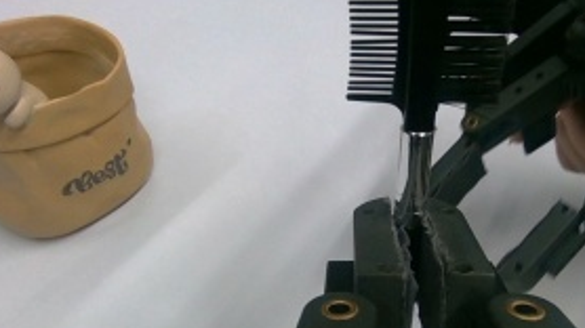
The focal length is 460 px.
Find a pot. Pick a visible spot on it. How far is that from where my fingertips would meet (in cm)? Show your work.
Where the fingertips would meet: at (405, 234), depth ~ 11.2 cm
Pot: at (34, 123), depth ~ 18.2 cm
Forward = object depth - fingertip depth = 18.2 - 11.2 = 7.0 cm
Right of the fingertips ~ -14.3 cm
Down from the fingertips ~ -4.1 cm
Straight-line distance = sqrt(forward**2 + right**2 + down**2) = sqrt(7.0**2 + (-14.3)**2 + (-4.1)**2) = 16.4 cm
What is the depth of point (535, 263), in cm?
16.3
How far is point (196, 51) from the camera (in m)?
0.35
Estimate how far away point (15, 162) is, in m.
0.19
